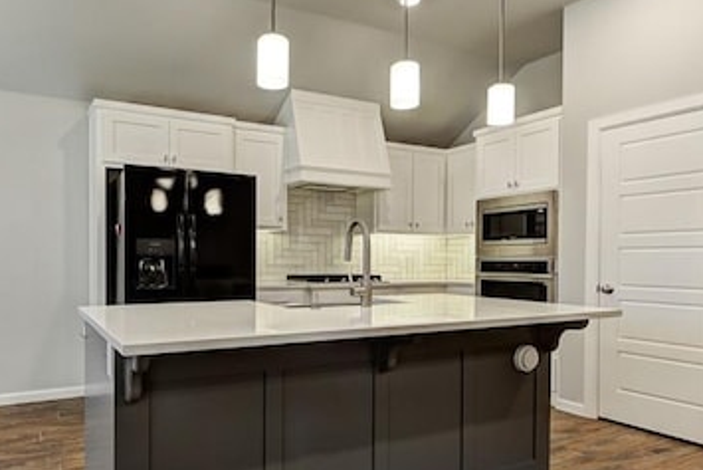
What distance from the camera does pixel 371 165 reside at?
5.26m

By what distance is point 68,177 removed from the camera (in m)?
4.39

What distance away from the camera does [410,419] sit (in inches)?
91.3

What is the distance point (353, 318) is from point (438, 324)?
0.30 meters

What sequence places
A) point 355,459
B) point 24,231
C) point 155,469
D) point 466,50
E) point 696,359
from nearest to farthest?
1. point 155,469
2. point 355,459
3. point 696,359
4. point 24,231
5. point 466,50

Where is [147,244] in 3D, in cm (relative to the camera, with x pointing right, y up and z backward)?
(-147, -8, -396)

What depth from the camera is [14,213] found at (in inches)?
164

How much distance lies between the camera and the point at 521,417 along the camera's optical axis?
2682 millimetres

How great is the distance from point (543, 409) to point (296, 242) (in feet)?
10.2

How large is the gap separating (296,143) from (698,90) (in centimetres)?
279

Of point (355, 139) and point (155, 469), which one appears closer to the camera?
point (155, 469)

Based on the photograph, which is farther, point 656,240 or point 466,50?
point 466,50

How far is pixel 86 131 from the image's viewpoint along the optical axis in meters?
4.48

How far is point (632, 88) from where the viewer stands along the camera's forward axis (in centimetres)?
391

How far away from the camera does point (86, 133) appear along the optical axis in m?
4.48

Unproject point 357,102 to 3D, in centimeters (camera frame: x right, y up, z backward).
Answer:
(2, 119, -533)

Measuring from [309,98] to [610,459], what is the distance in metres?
3.53

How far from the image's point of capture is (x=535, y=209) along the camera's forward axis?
458cm

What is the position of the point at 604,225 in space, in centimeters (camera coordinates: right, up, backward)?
(166, 5, -401)

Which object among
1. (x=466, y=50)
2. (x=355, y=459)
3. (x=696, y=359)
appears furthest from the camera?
(x=466, y=50)

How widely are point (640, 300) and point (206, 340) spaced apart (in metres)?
3.21

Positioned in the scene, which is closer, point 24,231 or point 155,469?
point 155,469

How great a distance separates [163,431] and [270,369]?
1.36 ft
